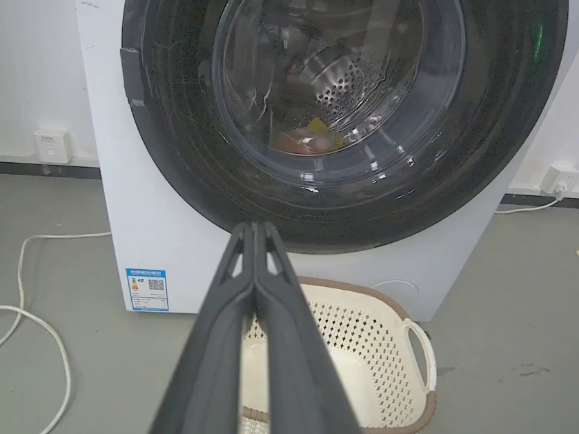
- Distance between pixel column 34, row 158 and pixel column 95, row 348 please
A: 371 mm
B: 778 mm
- B: 778 mm
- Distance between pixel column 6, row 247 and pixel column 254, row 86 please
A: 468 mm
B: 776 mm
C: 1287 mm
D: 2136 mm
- B: 776 mm
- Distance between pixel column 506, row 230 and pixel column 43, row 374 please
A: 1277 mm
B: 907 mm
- A: 1277 mm
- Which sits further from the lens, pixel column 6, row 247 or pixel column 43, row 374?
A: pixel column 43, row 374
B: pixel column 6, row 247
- B: pixel column 6, row 247
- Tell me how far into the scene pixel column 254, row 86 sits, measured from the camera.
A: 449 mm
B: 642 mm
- A: 449 mm
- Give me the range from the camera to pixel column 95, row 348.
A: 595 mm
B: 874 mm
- A: 595 mm
